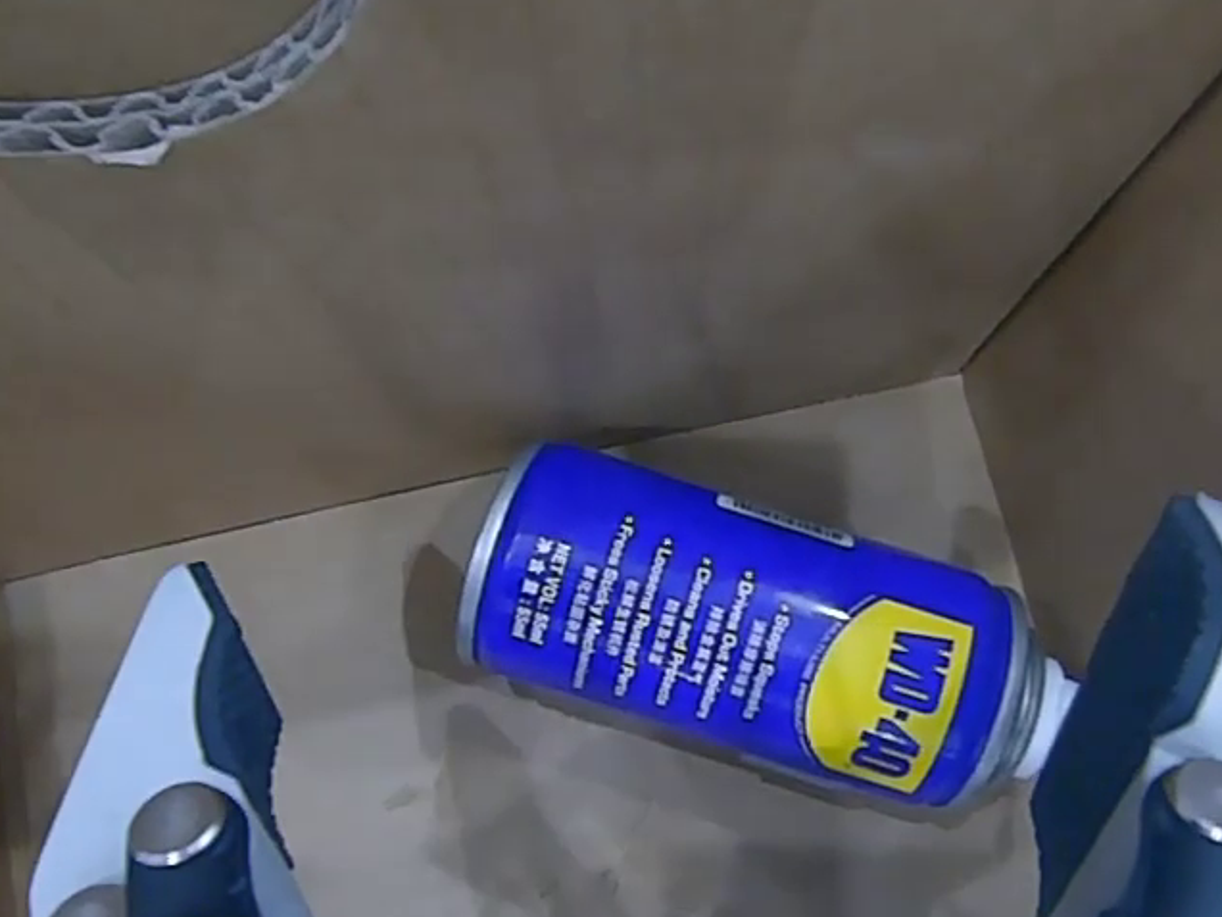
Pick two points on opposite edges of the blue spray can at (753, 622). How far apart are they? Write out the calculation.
Actual size ≈ 4.1 cm
Edge pixels: (712, 754), (786, 522)
Apparent size = sqrt((786 - 712)^2 + (754 - 522)^2) = 244 px
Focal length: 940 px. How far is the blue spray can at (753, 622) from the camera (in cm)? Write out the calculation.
Depth = focal length * actual size / apparent size = 940 * 4.1 / 244 = 15.8 cm
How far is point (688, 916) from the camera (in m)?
0.187
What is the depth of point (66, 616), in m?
0.198
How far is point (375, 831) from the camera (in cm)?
19.0
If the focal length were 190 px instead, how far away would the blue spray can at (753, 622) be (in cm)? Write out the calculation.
Depth = focal length * actual size / apparent size = 190 * 4.1 / 244 = 3.2 cm
